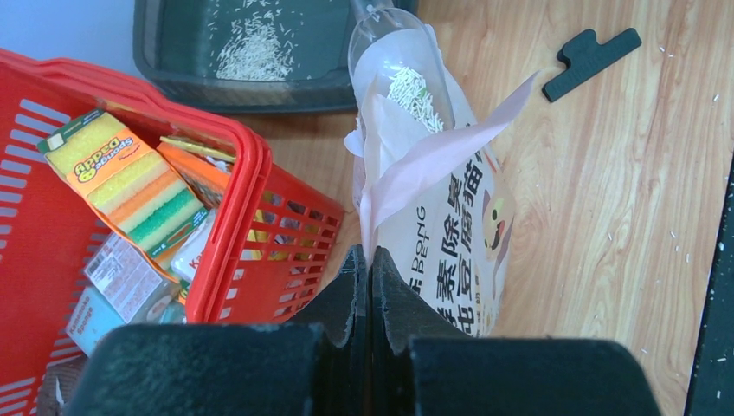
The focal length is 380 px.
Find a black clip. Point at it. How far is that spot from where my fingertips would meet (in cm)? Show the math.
Where the fingertips would meet: pixel (370, 255), depth ≈ 14.9 cm
Black clip: pixel (587, 56), depth ≈ 38.3 cm
Forward = object depth - fingertip depth = 38.3 - 14.9 = 23.4 cm
Right of the fingertips ≈ 22.2 cm
Down from the fingertips ≈ -17.7 cm
Distance = √(forward² + right² + down²) = √(23.4² + 22.2² + (-17.7)²) = 36.8 cm
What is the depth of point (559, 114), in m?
0.398
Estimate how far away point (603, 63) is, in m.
0.381
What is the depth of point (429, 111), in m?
0.215
